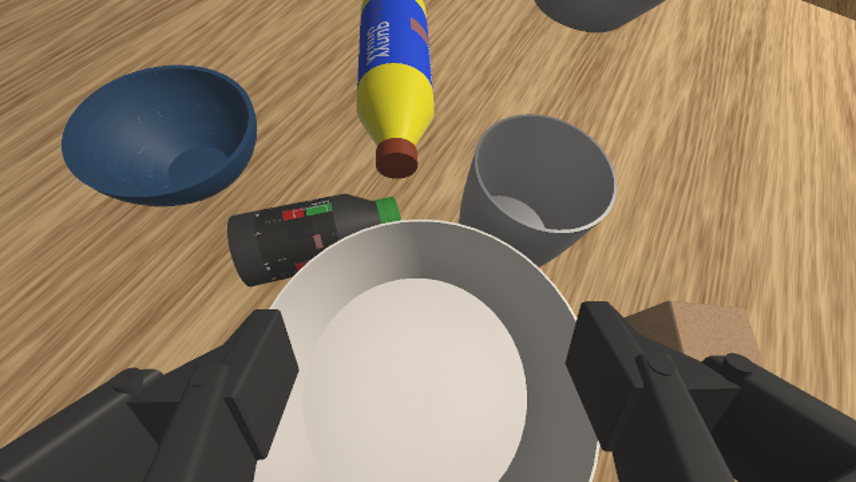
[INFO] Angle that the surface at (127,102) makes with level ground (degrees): 70
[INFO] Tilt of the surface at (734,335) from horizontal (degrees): 0
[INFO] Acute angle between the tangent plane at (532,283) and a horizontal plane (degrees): 84
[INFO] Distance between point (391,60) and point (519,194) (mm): 139
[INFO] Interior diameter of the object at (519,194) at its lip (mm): 78
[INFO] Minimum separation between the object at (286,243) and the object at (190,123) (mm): 22
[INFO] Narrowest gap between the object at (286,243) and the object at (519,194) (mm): 40
